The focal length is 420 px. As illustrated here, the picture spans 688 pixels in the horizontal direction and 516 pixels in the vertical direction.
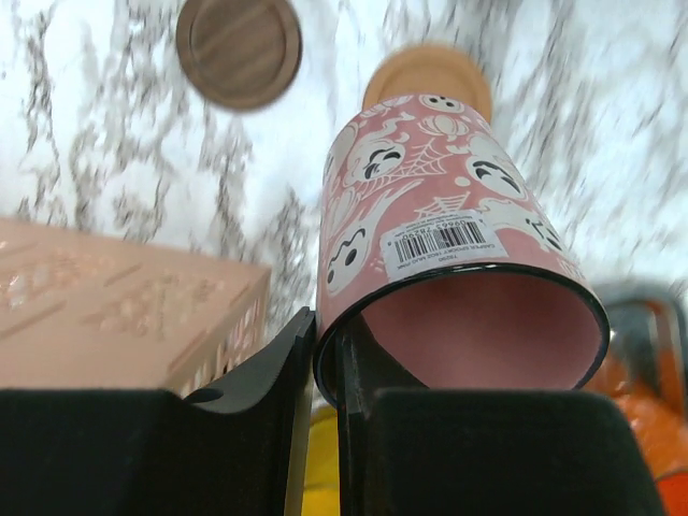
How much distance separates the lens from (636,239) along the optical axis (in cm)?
31.1

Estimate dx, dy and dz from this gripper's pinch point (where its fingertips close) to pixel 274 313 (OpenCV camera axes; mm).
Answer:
(-54, 23, 205)

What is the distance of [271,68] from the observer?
0.30m

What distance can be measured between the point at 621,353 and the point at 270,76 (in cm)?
34.5

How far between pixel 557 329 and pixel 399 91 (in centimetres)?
21.0

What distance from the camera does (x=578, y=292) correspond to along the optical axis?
0.11 meters

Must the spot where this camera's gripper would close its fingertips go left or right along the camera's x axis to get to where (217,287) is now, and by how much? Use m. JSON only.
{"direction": "left", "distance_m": 0.082}

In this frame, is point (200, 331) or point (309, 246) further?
point (309, 246)

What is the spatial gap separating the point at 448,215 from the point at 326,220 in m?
0.06

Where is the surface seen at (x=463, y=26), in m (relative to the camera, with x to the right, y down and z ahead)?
(0.078, -0.161, 0.283)

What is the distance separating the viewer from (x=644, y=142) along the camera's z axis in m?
0.29

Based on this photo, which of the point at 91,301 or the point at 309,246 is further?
the point at 309,246

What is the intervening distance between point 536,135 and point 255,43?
0.21m

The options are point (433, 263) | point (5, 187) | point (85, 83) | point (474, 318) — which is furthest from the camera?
point (5, 187)

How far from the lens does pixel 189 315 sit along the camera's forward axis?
0.24m

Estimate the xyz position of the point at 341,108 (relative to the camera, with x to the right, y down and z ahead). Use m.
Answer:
(-0.005, -0.113, 0.304)

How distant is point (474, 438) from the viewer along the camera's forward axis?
3.1 cm

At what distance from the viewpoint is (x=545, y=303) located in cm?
14.7

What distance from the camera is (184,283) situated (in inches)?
11.21

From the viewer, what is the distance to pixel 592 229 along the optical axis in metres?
0.31

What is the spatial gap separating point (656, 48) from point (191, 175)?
1.111ft

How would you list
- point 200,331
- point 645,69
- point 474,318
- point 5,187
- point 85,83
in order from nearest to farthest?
point 474,318 → point 200,331 → point 645,69 → point 85,83 → point 5,187

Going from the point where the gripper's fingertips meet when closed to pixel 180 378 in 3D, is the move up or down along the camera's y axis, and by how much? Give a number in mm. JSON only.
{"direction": "down", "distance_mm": 36}

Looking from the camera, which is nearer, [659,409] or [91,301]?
[91,301]

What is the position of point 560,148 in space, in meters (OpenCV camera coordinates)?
(0.152, -0.082, 0.299)

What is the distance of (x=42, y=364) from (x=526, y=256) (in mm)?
193

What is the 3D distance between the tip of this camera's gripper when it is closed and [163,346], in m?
0.10
